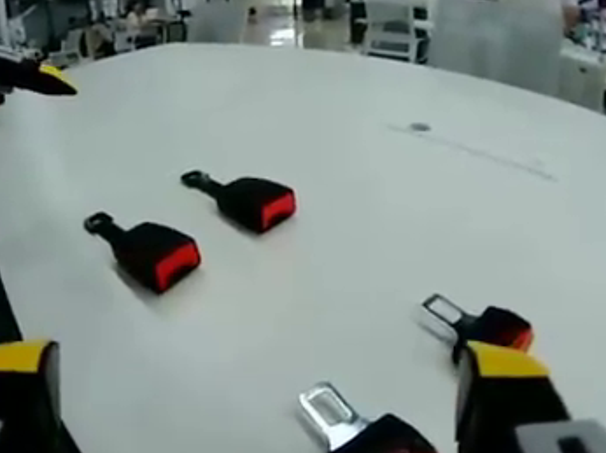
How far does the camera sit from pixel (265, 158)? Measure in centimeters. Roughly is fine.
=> 48
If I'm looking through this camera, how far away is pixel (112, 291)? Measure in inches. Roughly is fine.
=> 11
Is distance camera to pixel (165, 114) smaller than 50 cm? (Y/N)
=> N
